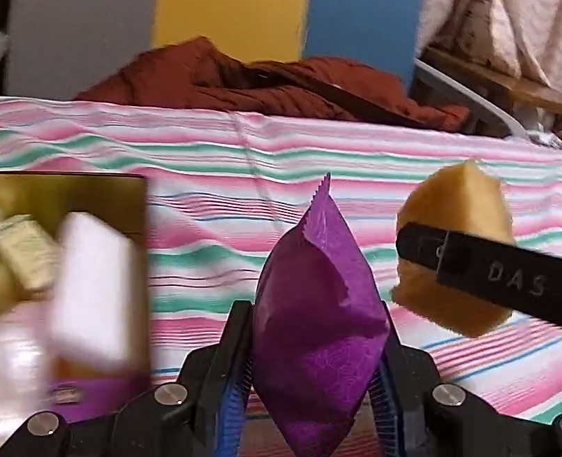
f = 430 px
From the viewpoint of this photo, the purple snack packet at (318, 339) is 9 cm away.
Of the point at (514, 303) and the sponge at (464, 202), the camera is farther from the sponge at (464, 202).
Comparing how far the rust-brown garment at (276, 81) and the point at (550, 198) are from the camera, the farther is the rust-brown garment at (276, 81).
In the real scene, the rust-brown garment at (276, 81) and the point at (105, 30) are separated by 50 cm, point to point.
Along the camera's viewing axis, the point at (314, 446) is 9 cm out.
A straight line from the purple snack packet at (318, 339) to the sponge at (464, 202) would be 15 cm long.
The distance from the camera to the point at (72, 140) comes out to 40 cm.
